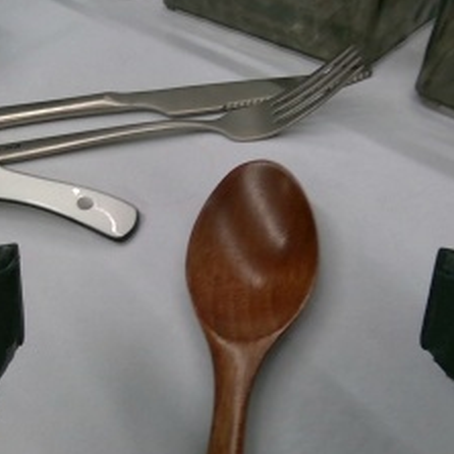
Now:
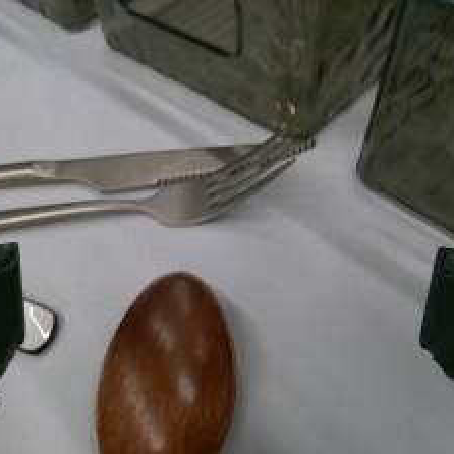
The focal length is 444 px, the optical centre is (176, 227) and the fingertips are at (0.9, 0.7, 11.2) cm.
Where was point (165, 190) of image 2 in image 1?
[232, 112]
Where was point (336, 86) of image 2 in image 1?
[393, 20]
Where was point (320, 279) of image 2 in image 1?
[387, 178]
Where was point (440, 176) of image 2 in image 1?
out of view
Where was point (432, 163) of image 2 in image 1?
out of view
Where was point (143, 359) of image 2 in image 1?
[229, 233]
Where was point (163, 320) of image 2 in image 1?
[246, 201]
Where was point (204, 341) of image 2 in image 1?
[285, 218]
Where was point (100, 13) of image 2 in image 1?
out of view
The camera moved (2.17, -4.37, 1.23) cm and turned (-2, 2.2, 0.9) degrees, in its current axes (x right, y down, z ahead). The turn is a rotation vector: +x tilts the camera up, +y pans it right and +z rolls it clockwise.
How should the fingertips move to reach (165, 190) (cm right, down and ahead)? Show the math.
In image 1: (232, 112)
Lens distortion: small
Without the rotation = (232, 112) rotated by (2, -2.2, -0.9) degrees = (213, 95)
Disparity in y = 95 - 190 = -95 px
Pixels from centre = 95 - 227 = -132 px
Depth = (focal length × move down - pixels from centre × move ahead) / disparity = (444 × (-4.37) - (-132) × 1.23) / (-95) = (-1940.28 - (-162.36)) / (-95) = -1777.92 / (-95) = 18.7 cm
Right of the camera = (x - centre x) × depth / focal length = (165 - 176) × 18.7 / 444 = -0.5 cm
Down from the camera = (y - centre y) × depth / focal length = (190 - 227) × 18.7 / 444 = -1.6 cm
From the fingertips = (right, down, depth) - fingertips = (-0.5, -1.6, 18.7) - (0.9, 0.7, 11.2) = (-1.4, -2.3, 7.5) cm
Between the fingers? no
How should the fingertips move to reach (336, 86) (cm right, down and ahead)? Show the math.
In image 1: (393, 20)
Lens distortion: small
Without the rotation = (393, 20) rotated by (2, -2.2, -0.9) degrees = (372, 1)
Disparity in y = 1 - 86 = -85 px
Pixels from centre = 1 - 227 = -226 px
Depth = (focal length × move down - pixels from centre × move ahead) / disparity = (444 × (-4.37) - (-226) × 1.23) / (-85) = (-1940.28 - (-277.98)) / (-85) = -1662.3 / (-85) = 19.6 cm
Right of the camera = (x - centre x) × depth / focal length = (336 - 176) × 19.6 / 444 = 7.1 cm
Down from the camera = (y - centre y) × depth / focal length = (86 - 227) × 19.6 / 444 = -6.2 cm
From the fingertips = (right, down, depth) - fingertips = (7.1, -6.2, 19.6) - (0.9, 0.7, 11.2) = (6.2, -6.9, 8.4) cm
Between the fingers? no
